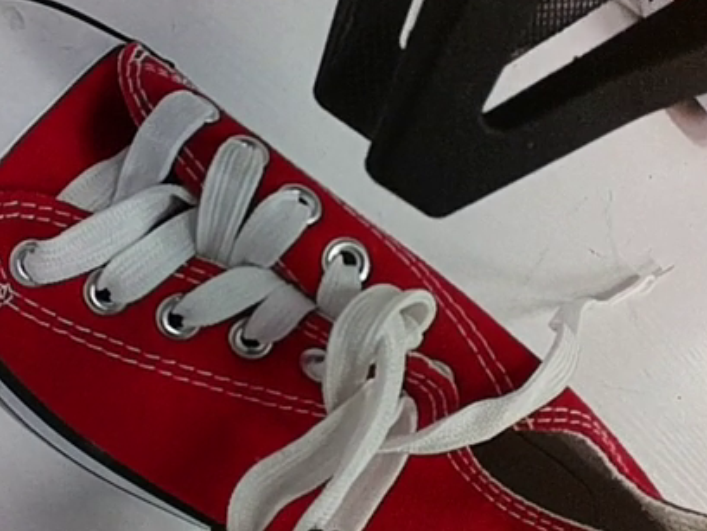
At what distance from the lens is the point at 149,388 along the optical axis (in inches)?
4.56

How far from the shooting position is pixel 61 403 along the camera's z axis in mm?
109

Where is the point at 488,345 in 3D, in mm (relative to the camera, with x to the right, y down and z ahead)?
(29, 17, 122)

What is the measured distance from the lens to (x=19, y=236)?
105 mm

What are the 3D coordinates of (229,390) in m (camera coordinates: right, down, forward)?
(-0.026, 0.027, 0.122)

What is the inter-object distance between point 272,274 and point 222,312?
0.01 meters

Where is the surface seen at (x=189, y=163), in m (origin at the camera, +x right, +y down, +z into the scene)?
(-0.033, -0.021, 0.116)

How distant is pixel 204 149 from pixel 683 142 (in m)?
0.30

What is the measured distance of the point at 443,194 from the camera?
0.255ft

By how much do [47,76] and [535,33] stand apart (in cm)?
9.9

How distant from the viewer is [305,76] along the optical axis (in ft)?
0.65

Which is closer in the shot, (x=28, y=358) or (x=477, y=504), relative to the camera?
(x=28, y=358)

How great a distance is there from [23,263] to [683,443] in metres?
0.26

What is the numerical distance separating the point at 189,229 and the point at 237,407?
40mm

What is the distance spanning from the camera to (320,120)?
19.5 centimetres

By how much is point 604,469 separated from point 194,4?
191mm

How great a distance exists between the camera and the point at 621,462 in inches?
5.00

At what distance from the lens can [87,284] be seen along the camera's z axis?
4.33 inches

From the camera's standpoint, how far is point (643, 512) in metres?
0.12

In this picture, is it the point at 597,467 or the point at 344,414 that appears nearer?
the point at 344,414
